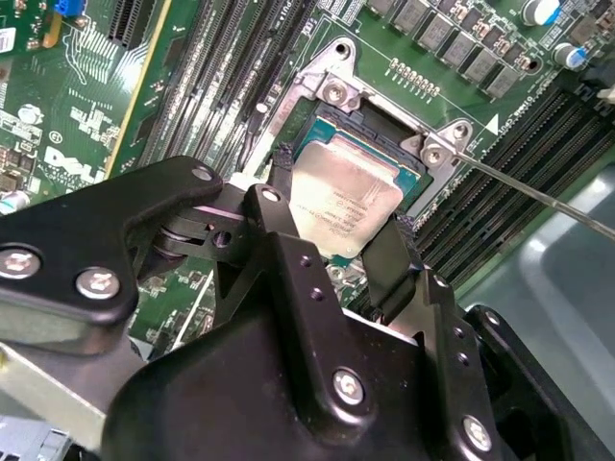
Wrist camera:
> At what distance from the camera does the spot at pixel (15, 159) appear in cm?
15.9
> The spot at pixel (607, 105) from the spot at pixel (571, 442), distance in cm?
11.3
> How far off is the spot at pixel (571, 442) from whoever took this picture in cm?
7.9
